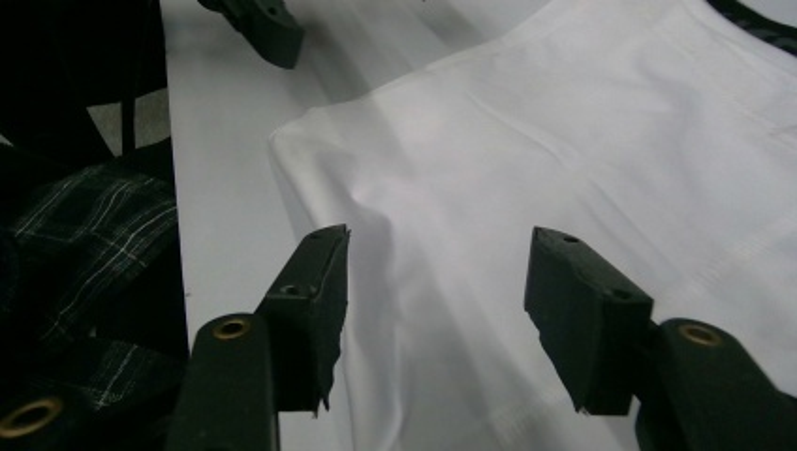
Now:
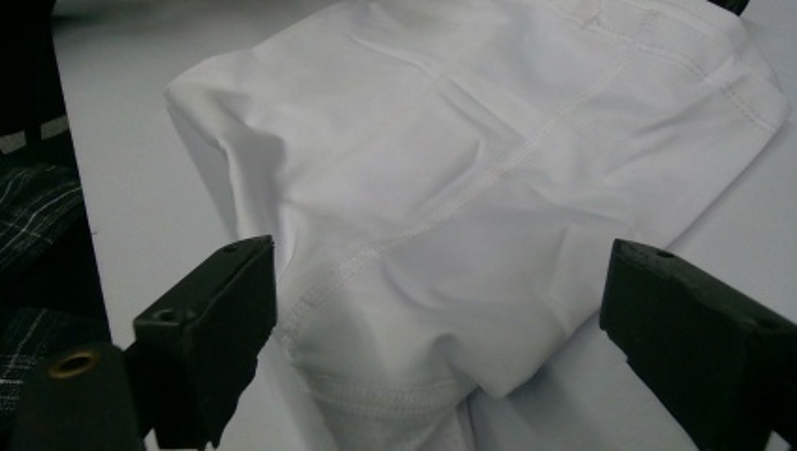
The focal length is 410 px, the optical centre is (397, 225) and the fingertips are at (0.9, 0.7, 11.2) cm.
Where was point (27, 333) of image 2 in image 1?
[118, 369]
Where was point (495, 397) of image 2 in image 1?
out of view
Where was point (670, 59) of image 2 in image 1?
out of view
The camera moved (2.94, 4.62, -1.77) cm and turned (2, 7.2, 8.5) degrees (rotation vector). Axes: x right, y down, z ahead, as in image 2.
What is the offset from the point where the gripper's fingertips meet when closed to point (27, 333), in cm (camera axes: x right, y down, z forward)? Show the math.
Match in image 1: (118, 369)
Lens distortion: small
Corrected for the turn = (118, 369) rotated by (-2, -7.2, -8.5) degrees = (60, 449)
Shift in y = 449 − 333 = 116 px
Pixels from centre = 449 − 225 = 224 px
Depth = (focal length × move down − pixels from centre × move ahead) ÷ shift = (410 × 4.62 − 224 × (-1.77)) ÷ 116 = (1894.2 − (-396.48)) ÷ 116 = 2290.68 ÷ 116 = 19.7 cm
Right of the camera ≈ -18.0 cm
Down from the camera ≈ 5.3 cm
Offset = (right, down, depth) − fingertips = (-18.0, 5.3, 19.7) − (0.9, 0.7, 11.2) = (-18.9, 4.6, 8.5) cm
If I closed now, would that point be between the fingertips? no
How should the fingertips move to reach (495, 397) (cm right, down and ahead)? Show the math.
Match in image 1: out of view, so can't triangulate
Depth by eye ≈ 11.7 cm
Right of the camera = (x − centre x) × depth ÷ focal length = (495 − 397) × 11.7 ÷ 410 = 2.8 cm
Down from the camera = (y − centre y) × depth ÷ focal length = (397 − 225) × 11.7 ÷ 410 = 4.9 cm
Offset = (right, down, depth) − fingertips = (2.8, 4.9, 11.7) − (0.9, 0.7, 11.2) = (1.9, 4.2, 0.5) cm
If I closed now, would that point be between the fingertips? no
